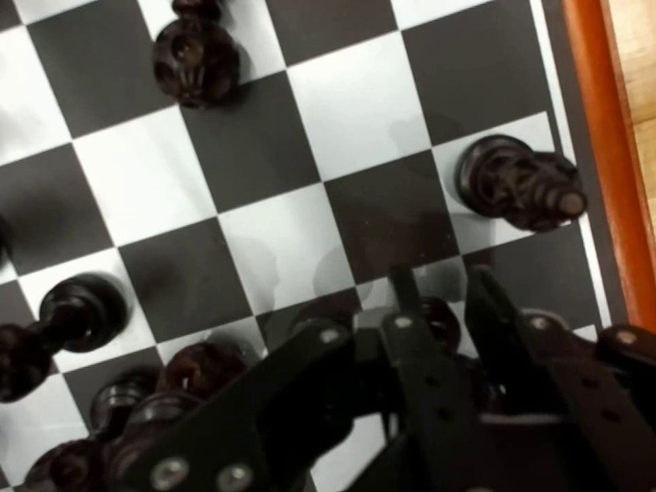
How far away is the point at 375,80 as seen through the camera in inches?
6.59

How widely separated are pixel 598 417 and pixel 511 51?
0.400 feet

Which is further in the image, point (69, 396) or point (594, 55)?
point (69, 396)

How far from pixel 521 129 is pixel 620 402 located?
0.10m

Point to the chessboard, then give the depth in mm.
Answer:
[142,175], 181 mm

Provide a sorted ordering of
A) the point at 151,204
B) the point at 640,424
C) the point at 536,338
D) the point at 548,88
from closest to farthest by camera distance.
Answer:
the point at 640,424
the point at 536,338
the point at 548,88
the point at 151,204

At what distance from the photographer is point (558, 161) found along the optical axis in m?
0.12

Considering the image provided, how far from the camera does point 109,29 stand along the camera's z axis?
171mm

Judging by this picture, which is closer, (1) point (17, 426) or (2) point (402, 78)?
(2) point (402, 78)

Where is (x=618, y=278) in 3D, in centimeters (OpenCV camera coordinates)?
(10.3, 1.2, 17.3)

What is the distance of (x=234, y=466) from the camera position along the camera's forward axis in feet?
0.27

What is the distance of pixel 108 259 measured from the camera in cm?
18.8

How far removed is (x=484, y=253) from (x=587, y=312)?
44 millimetres

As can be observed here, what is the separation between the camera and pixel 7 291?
0.19m

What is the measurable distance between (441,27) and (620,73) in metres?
0.06

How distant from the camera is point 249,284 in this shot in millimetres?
186

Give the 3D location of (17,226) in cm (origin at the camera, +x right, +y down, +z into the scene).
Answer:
(-11.2, -0.7, 18.8)

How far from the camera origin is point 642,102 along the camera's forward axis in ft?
0.58
